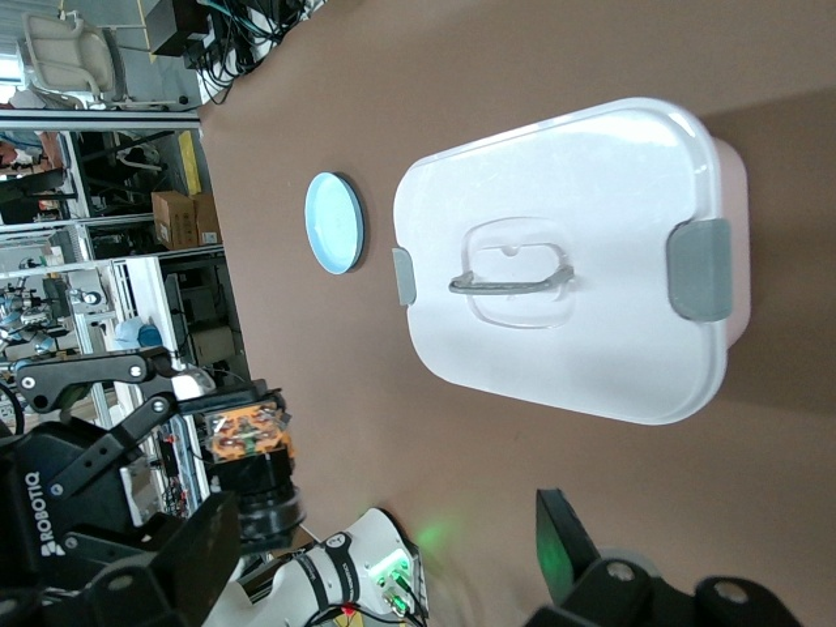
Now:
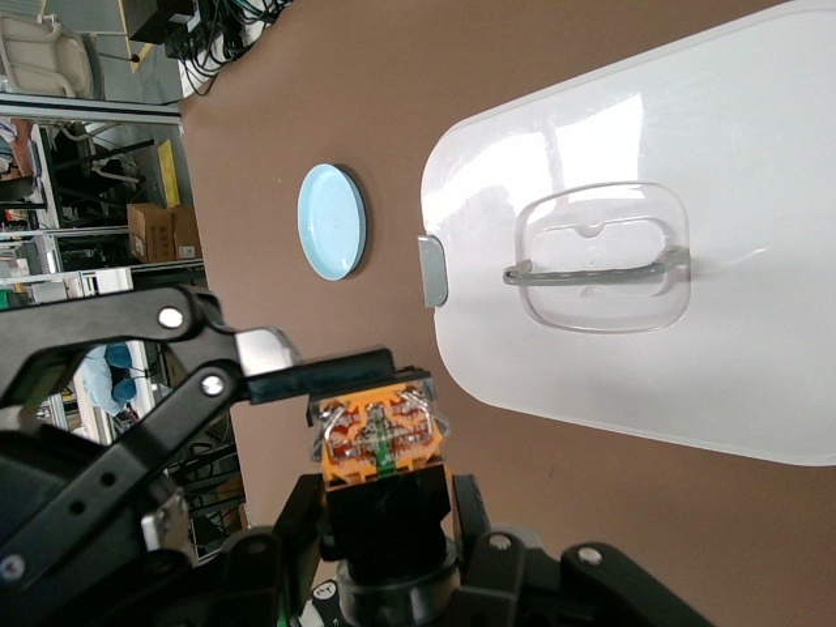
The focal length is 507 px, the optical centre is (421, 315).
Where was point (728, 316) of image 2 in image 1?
[599, 318]
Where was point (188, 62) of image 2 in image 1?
[205, 72]
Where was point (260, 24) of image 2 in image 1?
[268, 43]
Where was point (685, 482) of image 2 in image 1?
[613, 444]
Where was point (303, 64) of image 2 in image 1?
[306, 82]
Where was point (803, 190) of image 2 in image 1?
[638, 231]
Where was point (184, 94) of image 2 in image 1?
[203, 100]
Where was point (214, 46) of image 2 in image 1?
[228, 59]
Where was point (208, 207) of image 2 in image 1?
[227, 204]
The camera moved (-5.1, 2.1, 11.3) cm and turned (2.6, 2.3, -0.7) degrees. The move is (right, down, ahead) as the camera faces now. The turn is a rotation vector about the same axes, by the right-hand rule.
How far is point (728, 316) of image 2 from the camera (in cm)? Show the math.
Match in image 1: (599, 318)
Lens distortion: small
Without the rotation = (599, 318) rotated by (-2.6, -2.3, 0.7) degrees = (576, 343)
Shift in x = 576 - 728 = -152 px
Pixels from centre = 576 - 421 = 155 px
Depth = (focal length * move right - pixels from centre * move ahead) / shift = (507 * (-5.1) - 155 * 11.3) / (-152) = (-2585.7 - 1751.5) / (-152) = -4337.2 / (-152) = 28.5 cm
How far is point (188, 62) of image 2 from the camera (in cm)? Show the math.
Match in image 1: (205, 72)
Lens distortion: small
Without the rotation = (205, 72) rotated by (-2.6, -2.3, 0.7) degrees = (188, 93)
Shift in y = 93 - 62 = 31 px
Pixels from centre = 93 - 315 = -222 px
Depth = (focal length * move down - pixels from centre * move ahead) / shift = (507 * 2.1 - (-222) * 11.3) / 31 = (1064.7 - (-2508.6)) / 31 = 3573.3 / 31 = 115.3 cm
